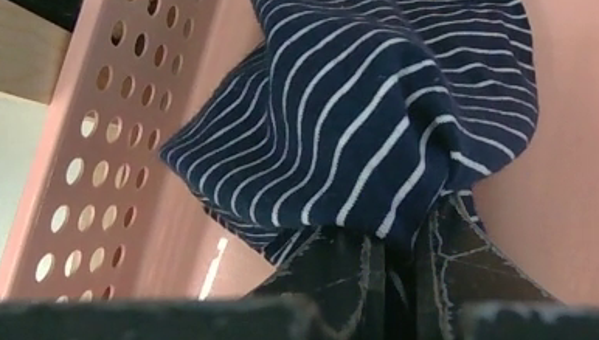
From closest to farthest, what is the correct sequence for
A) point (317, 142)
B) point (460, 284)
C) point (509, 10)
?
point (460, 284)
point (317, 142)
point (509, 10)

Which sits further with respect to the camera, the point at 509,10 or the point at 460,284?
the point at 509,10

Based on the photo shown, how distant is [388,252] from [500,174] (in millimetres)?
183

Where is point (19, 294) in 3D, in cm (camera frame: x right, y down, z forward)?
(-7.8, 3.4, 21.0)

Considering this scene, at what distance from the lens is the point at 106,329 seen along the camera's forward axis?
0.037 meters

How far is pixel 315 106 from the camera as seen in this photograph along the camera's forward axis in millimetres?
131

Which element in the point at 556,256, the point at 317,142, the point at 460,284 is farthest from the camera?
the point at 556,256

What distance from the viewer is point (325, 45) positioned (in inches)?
5.42

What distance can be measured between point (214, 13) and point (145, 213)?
85 mm

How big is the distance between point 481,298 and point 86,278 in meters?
0.193

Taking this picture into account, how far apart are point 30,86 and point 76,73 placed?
0.013 metres

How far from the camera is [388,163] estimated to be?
0.379 feet

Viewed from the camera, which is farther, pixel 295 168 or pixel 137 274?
pixel 137 274

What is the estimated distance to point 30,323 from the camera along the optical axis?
0.123 ft

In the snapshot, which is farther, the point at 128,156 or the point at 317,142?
the point at 128,156

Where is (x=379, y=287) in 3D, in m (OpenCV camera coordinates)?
(0.010, 0.014, 0.081)

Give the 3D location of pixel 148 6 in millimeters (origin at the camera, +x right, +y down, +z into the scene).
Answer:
(-51, -57, 238)

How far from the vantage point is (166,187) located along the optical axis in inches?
11.12

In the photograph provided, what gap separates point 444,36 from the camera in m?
0.204

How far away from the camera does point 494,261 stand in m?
0.089

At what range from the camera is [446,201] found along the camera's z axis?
0.116m

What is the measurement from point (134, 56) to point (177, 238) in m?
0.082
